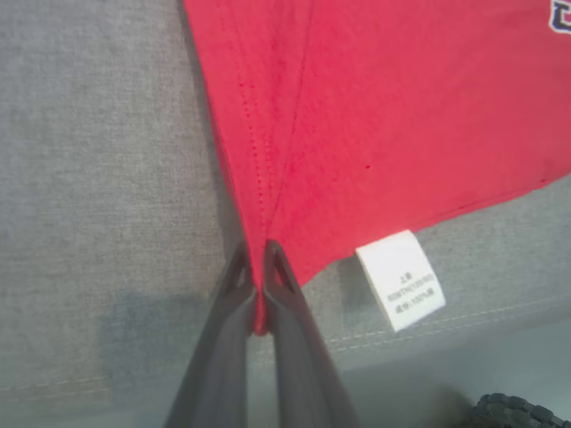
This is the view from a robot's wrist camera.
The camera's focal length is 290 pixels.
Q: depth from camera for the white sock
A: I can't answer that: there isn't a white sock in the photo.
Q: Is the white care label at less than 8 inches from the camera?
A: Yes
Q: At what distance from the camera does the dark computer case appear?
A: I don't see the dark computer case anywhere in the frame.
